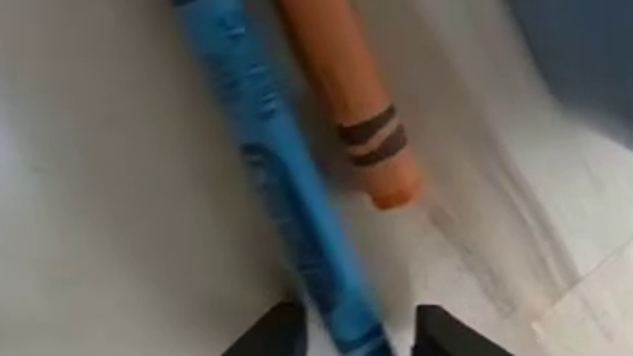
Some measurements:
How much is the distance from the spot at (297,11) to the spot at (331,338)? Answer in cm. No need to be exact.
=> 5
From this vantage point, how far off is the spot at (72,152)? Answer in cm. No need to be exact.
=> 9
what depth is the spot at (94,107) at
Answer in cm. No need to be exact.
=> 9
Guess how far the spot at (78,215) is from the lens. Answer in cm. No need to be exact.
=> 9
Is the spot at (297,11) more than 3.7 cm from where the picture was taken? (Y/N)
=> Y
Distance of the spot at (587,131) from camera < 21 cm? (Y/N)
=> Y
